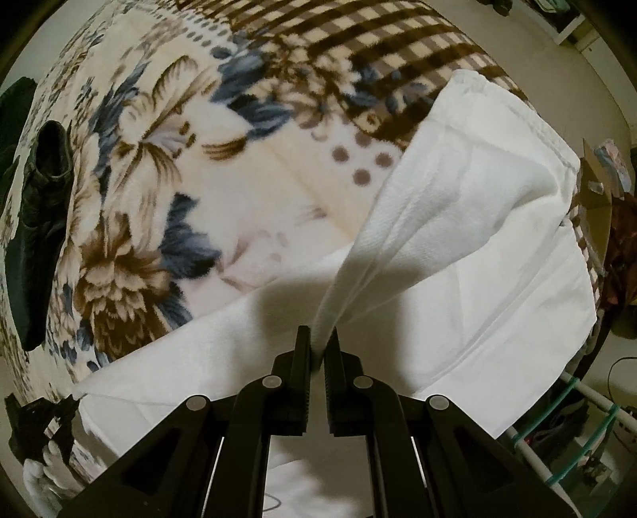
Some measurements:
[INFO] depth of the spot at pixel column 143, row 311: 173mm.
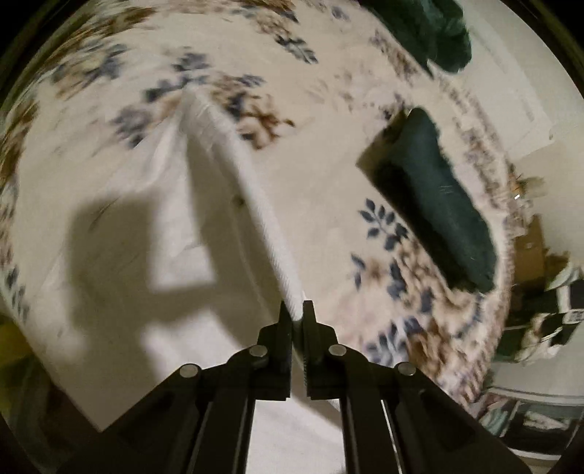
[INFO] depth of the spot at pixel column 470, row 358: 370mm.
